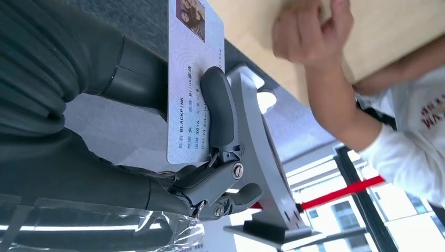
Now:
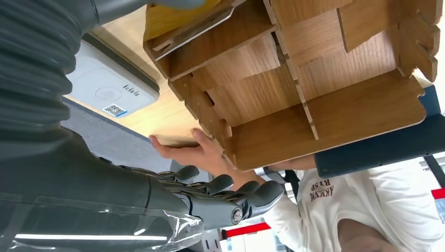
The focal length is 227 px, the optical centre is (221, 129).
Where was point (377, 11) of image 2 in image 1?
out of view
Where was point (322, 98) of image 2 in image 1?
out of view
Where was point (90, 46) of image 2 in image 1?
out of view
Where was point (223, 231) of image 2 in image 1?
[297, 205]
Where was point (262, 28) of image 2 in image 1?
out of view
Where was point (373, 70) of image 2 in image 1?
out of view
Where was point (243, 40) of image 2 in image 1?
out of view
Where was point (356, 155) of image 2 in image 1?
out of view
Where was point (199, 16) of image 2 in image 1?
out of view
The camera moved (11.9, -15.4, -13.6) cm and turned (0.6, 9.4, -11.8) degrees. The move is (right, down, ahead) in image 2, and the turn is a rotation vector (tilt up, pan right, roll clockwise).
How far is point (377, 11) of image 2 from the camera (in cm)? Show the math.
In image 1: out of view, so can't triangulate
Depth ≈ 18.4 cm
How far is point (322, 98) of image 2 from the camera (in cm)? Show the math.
In image 1: out of view, so can't triangulate
Depth ≈ 25.7 cm
